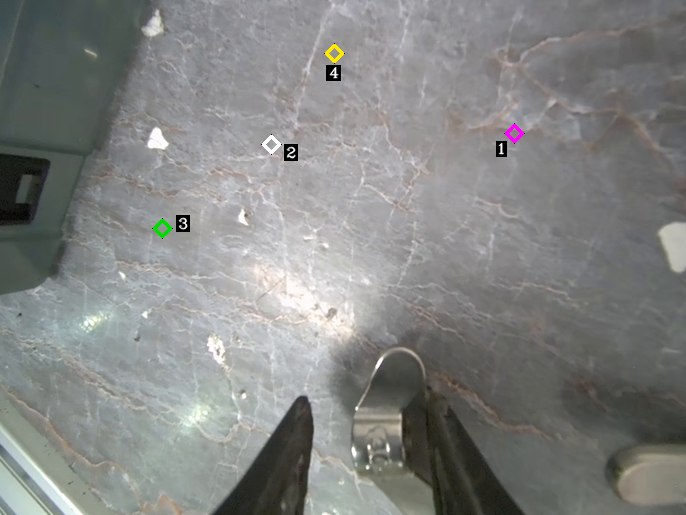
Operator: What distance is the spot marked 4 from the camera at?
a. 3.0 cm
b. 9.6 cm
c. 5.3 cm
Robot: b
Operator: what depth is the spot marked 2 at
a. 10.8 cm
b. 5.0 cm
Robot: a
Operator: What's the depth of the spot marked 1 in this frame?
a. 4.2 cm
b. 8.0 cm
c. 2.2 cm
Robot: b
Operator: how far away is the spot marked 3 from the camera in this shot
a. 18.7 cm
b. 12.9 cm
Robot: b
